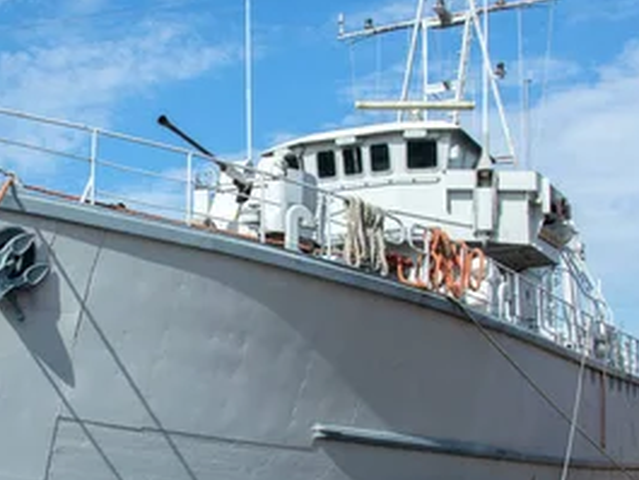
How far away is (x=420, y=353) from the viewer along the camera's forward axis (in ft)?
34.3

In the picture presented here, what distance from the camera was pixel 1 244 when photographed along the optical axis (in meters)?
7.79

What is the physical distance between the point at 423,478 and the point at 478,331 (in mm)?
1821

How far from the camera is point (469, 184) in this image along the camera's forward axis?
542 inches

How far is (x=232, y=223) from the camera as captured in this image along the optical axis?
31.7 feet

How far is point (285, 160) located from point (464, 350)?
14.2 ft

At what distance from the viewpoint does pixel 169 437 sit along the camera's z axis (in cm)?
825

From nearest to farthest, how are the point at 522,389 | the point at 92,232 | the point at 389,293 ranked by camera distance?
1. the point at 92,232
2. the point at 389,293
3. the point at 522,389

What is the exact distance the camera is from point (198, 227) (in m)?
8.87

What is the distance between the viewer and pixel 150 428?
817 centimetres

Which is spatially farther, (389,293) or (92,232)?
(389,293)

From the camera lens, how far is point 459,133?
46.1ft

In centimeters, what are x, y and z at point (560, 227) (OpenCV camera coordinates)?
(338, -15, 1574)

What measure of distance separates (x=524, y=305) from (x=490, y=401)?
2807 millimetres

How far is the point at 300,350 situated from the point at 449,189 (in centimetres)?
522

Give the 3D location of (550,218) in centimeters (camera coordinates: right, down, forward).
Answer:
(311, -27, 1508)

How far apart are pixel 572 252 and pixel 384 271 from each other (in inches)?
372

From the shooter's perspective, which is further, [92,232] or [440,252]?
[440,252]

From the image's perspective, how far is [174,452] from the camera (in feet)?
27.1

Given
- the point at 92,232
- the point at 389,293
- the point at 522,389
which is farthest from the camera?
the point at 522,389

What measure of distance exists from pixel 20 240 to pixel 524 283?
26.8 feet

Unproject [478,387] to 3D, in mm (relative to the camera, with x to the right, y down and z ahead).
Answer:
(1662, 1556, 11480)
